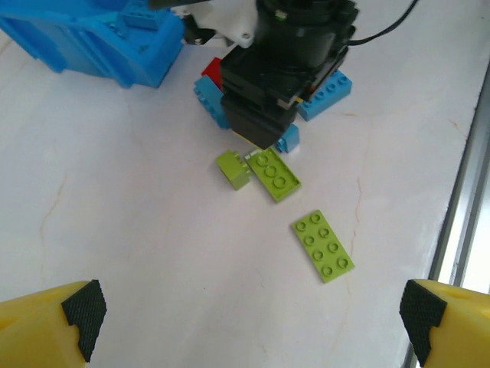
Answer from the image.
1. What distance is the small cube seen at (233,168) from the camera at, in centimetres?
Close to 31.0 centimetres.
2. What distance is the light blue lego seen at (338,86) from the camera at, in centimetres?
Close to 33.8 centimetres.
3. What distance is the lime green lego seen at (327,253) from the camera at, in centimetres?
Close to 28.2 centimetres.
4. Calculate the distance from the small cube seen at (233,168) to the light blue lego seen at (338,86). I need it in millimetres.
I'd say 152 millimetres.
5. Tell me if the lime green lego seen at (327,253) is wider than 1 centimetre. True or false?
True.
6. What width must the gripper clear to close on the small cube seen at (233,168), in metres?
Looks like 0.023 metres.
